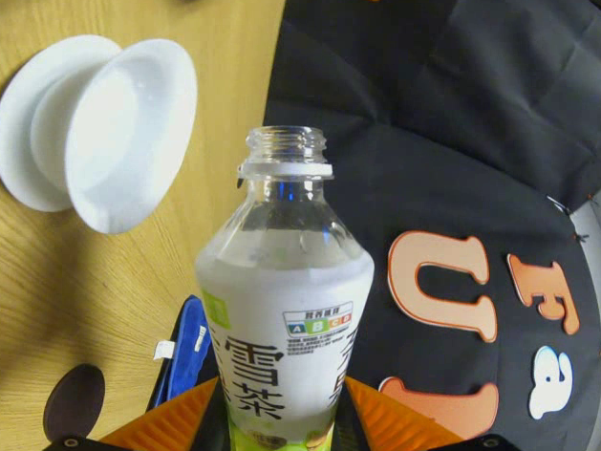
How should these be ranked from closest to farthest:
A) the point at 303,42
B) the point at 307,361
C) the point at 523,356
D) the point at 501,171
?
the point at 307,361 < the point at 523,356 < the point at 303,42 < the point at 501,171

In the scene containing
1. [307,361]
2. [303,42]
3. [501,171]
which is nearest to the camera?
[307,361]

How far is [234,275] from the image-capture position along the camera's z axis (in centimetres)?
7.7

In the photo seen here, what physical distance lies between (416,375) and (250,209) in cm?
55.1

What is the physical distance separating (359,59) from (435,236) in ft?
1.989

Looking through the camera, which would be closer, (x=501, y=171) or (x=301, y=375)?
(x=301, y=375)

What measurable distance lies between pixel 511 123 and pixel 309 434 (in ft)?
3.565

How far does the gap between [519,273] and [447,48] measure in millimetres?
755

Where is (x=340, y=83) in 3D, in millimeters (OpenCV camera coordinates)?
(123, -472, 801)

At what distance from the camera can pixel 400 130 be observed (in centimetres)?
84.4

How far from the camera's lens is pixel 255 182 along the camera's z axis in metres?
0.091

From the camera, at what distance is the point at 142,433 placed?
0.240ft

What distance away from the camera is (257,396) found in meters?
0.084

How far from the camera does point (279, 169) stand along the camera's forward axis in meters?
0.087

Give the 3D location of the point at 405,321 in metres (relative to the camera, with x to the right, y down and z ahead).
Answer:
(0.209, 0.208, 0.544)

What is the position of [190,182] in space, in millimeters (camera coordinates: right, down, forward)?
(-146, -66, 386)

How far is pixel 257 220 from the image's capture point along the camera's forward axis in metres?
0.089

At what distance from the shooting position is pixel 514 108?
735mm

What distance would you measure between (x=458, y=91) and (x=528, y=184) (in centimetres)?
51.3

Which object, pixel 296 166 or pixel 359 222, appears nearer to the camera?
pixel 296 166

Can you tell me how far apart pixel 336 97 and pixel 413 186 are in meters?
0.362

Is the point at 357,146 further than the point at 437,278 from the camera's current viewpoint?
Yes

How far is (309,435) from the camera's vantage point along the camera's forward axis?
9.3cm
